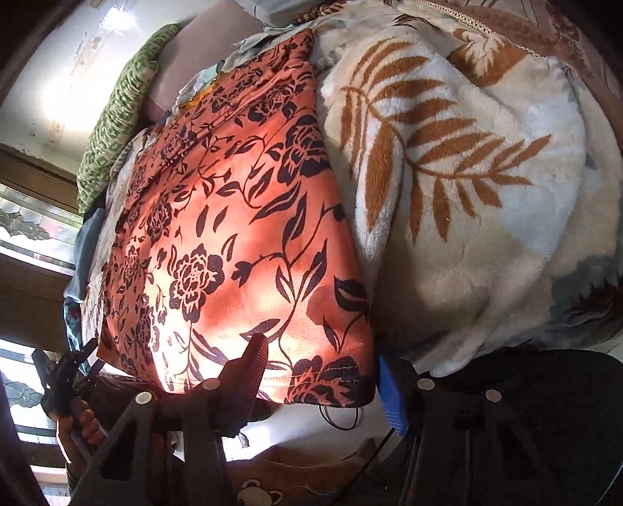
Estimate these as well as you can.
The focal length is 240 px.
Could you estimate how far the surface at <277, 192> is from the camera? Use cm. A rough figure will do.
16 centimeters
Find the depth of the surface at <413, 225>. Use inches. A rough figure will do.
5 inches
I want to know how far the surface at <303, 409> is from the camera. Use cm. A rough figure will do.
55 centimeters
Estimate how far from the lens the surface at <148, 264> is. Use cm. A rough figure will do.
25 centimeters
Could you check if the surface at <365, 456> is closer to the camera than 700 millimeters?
yep
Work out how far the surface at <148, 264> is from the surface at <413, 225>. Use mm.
290 millimeters
